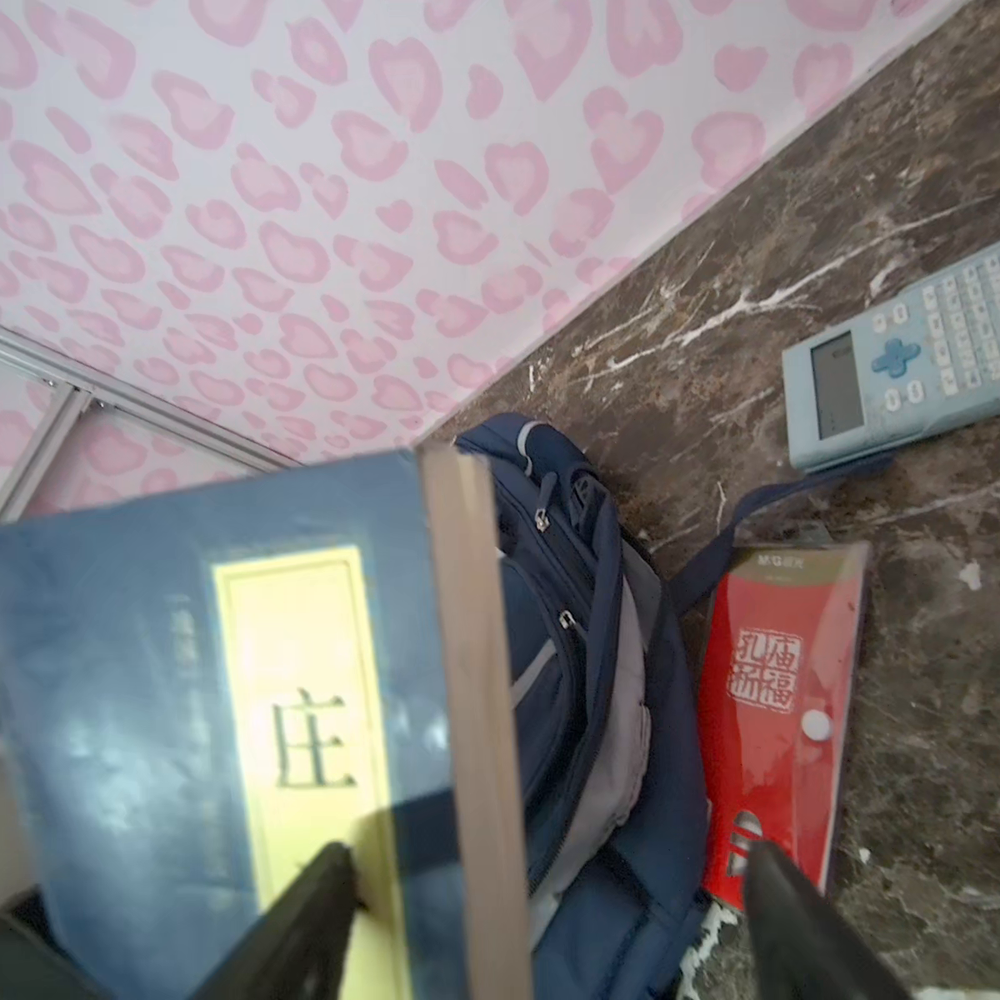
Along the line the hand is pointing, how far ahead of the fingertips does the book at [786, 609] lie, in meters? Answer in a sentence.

Depth-wise, along the approach, the book at [786, 609] lies in front of the fingers by 0.176 m.

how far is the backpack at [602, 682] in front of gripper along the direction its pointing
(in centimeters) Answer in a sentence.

In the gripper's forward direction, the gap from the tips to the backpack at [602, 682] measures 15.6 cm.

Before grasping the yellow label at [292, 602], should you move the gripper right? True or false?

False

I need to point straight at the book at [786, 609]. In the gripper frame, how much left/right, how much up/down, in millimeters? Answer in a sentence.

Aligning the claw with the book at [786, 609] in the gripper's own frame takes 124 mm to the right and 89 mm down.

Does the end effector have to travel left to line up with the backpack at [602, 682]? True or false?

False

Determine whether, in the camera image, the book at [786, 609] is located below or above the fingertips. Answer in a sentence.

In the camera image, the book at [786, 609] is above the fingertips.

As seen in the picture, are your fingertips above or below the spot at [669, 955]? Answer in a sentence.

The fingertips appear above the spot at [669, 955] in the picture.

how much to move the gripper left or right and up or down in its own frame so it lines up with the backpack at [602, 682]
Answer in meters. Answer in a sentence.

The in-plane displacement from the gripper axis to the backpack at [602, 682] amounts to 0.028 m to the right and 0.117 m down.

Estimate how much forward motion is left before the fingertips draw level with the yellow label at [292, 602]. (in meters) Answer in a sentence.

The along-axis distance from the fingertips to the yellow label at [292, 602] works out to 0.017 m.

